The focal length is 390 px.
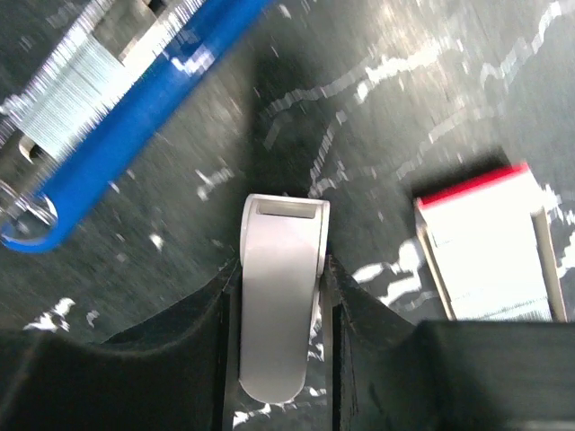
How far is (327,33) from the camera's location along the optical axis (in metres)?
0.117

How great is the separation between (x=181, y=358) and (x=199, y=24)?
3.44 inches

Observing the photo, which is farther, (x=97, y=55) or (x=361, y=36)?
(x=361, y=36)

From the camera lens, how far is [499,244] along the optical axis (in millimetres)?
136

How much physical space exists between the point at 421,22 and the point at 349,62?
2.3 centimetres

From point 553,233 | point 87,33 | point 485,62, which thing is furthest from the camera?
point 553,233

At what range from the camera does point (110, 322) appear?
17.4 centimetres

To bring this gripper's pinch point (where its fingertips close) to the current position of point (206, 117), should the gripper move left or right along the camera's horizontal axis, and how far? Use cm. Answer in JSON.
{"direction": "left", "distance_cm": 2.6}

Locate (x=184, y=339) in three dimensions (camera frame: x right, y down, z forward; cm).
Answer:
(-1.9, 2.3, 7.1)

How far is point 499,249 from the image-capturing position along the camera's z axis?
136 millimetres

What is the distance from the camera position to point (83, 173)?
0.134 m

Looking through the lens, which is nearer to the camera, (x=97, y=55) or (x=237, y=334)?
(x=97, y=55)

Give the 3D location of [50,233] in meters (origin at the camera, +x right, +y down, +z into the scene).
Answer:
(-0.087, 0.007, 0.146)

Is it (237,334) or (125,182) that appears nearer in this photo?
(237,334)

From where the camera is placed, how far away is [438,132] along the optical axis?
126 millimetres

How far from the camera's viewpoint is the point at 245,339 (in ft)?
0.408

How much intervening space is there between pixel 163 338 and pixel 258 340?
0.056m

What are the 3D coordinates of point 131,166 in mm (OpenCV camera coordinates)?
(-55, -17, 141)

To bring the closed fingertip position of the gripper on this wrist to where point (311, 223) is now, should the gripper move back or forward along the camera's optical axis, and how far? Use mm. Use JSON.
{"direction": "back", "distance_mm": 32}

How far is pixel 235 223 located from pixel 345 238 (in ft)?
0.136

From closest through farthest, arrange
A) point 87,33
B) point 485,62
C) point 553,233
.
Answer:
point 87,33 → point 485,62 → point 553,233

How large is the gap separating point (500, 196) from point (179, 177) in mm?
108

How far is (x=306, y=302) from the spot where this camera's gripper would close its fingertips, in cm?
3.2

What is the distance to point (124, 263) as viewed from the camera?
0.160 meters

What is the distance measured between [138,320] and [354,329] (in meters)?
0.126

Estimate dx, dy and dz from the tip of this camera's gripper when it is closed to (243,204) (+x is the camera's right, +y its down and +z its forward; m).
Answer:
(-0.015, -0.023, -0.006)

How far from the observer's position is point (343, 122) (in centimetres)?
12.8
